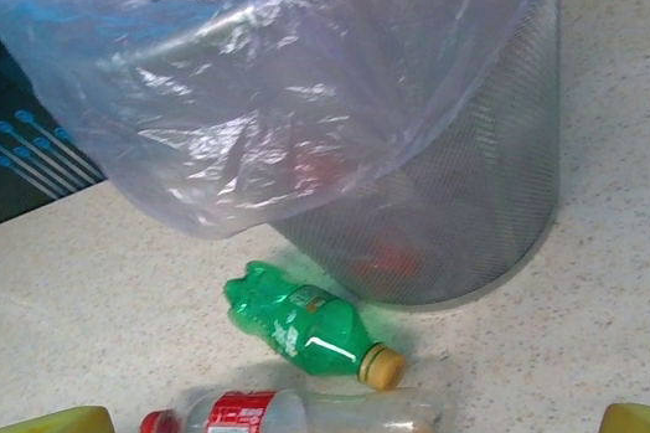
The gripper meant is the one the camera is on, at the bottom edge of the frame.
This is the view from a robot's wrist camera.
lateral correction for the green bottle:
Left.
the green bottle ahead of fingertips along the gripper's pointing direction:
0.218 metres.
